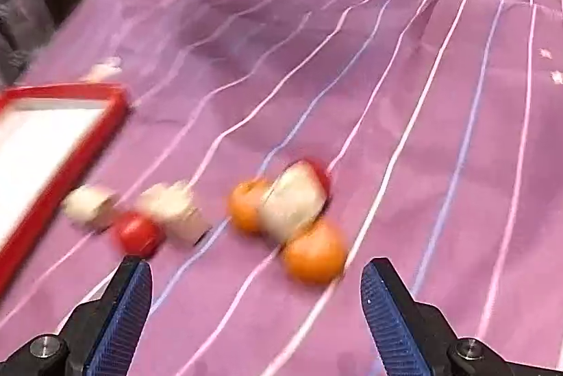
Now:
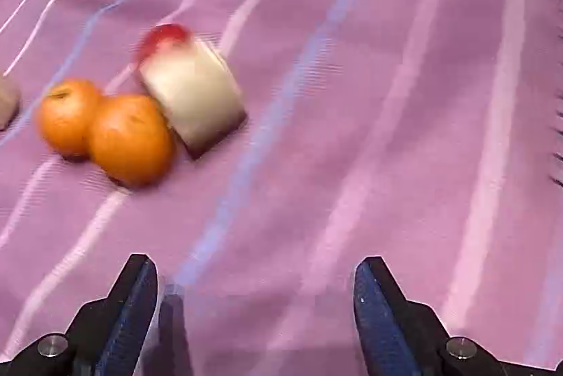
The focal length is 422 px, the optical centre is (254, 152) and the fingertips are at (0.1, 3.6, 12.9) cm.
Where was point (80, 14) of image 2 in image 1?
[246, 149]
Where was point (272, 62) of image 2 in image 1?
[423, 199]
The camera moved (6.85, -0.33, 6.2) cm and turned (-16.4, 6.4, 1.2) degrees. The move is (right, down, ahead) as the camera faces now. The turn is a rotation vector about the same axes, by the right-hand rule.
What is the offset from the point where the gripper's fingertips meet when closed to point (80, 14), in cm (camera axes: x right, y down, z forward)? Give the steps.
Match in image 1: (246, 149)
Lens distortion: too large to triangulate
Estimated depth: about 23.3 cm
Right of the camera: about -10.7 cm
Down from the camera: about -8.5 cm
Offset = (right, down, depth) - fingertips = (-10.7, -8.5, 23.3) - (0.1, 3.6, 12.9) = (-10.8, -12.1, 10.4) cm
Would the fingertips close on that exact spot? no
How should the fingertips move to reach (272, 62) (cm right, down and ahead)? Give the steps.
Match in image 1: (423, 199)
Lens distortion: too large to triangulate
Estimated depth: about 19.0 cm
Right of the camera = (x - centre x) * depth / focal length = (272 - 254) * 19.0 / 422 = 0.8 cm
Down from the camera = (y - centre y) * depth / focal length = (62 - 152) * 19.0 / 422 = -4.1 cm
Offset = (right, down, depth) - fingertips = (0.8, -4.1, 19.0) - (0.1, 3.6, 12.9) = (0.7, -7.7, 6.1) cm
Would the fingertips close on that exact spot? no
